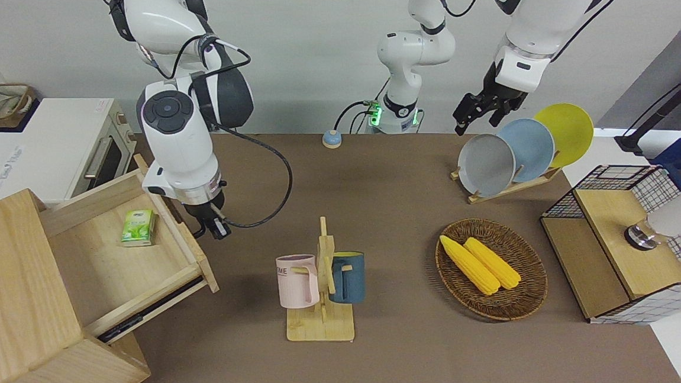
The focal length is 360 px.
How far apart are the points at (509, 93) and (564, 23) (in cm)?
14.2
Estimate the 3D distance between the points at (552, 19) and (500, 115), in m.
0.255
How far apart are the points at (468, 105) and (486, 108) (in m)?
0.044
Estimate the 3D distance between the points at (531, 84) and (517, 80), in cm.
2.2
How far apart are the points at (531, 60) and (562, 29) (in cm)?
5.8
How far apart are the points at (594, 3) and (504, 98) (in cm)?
19.1
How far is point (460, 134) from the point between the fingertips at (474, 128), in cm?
5.2
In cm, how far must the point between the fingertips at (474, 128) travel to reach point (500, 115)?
5.5
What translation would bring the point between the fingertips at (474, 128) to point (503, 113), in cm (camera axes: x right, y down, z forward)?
4.7, -2.6, -2.8
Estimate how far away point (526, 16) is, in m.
0.575
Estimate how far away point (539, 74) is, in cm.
59.9
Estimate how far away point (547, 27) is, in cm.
56.1
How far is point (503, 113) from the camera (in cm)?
77.4
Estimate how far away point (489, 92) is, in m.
0.693
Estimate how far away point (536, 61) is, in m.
0.605
